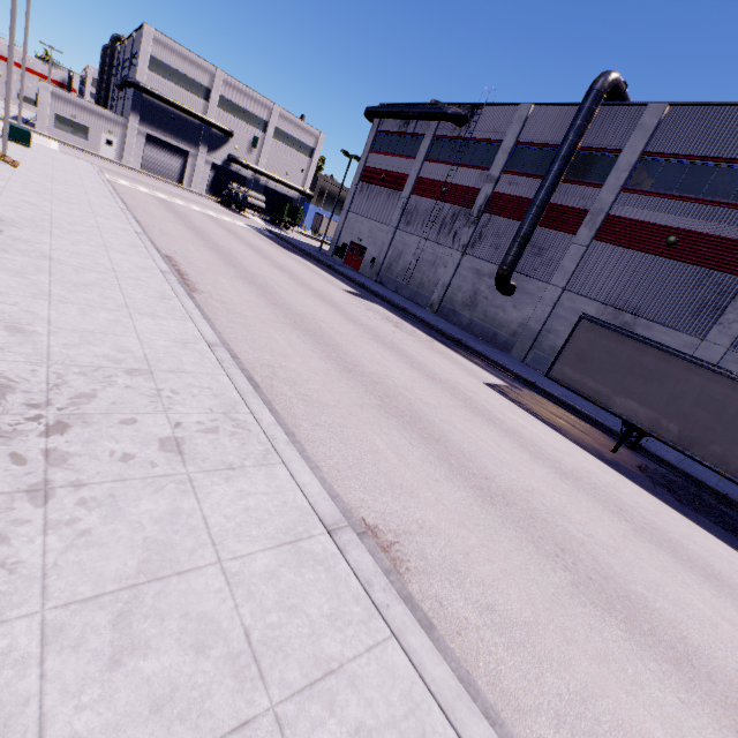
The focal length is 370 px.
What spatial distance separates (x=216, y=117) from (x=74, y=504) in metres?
60.1

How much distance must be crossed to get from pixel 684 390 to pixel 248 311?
14152 mm

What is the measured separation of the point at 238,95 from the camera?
49.3m

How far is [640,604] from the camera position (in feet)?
19.1

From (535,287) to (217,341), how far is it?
2108 centimetres

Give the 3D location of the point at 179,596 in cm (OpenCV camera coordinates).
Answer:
(-157, 189, 306)

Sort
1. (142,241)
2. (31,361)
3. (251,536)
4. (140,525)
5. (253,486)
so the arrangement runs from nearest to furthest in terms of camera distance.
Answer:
(140,525) → (251,536) → (253,486) → (31,361) → (142,241)

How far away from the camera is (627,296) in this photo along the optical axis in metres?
19.6

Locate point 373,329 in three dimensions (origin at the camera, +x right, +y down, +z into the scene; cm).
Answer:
(18, -177, 1642)

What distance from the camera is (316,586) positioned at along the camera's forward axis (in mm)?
3627

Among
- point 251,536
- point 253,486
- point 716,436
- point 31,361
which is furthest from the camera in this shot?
point 716,436

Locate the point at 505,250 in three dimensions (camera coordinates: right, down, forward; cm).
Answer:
(923, -799, 2494)

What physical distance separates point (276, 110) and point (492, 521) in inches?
2466

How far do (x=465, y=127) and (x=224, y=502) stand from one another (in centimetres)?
3242

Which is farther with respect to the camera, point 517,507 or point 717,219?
point 717,219

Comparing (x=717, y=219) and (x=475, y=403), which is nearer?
(x=475, y=403)

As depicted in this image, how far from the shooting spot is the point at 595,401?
1369 cm

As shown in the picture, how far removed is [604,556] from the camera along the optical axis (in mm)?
6711

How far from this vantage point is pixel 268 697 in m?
2.68

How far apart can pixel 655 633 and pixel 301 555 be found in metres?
5.40

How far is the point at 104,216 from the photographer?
48.7 feet

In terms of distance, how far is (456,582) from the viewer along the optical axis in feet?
15.5
